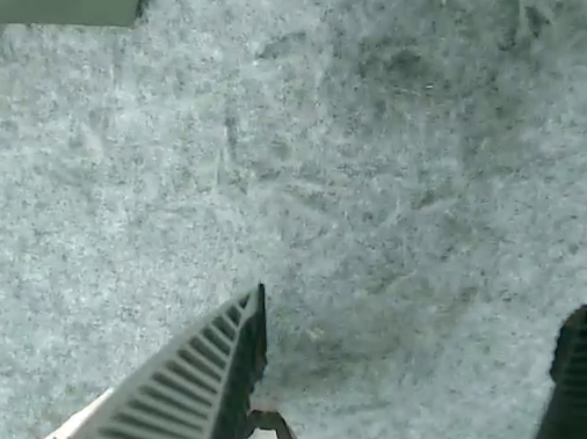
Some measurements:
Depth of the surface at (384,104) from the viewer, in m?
0.189 m
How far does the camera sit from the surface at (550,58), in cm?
18.4 cm
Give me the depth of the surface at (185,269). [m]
0.208 m
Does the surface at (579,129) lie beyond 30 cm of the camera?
No
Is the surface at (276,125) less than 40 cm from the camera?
Yes
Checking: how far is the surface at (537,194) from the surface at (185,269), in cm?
14.2 cm
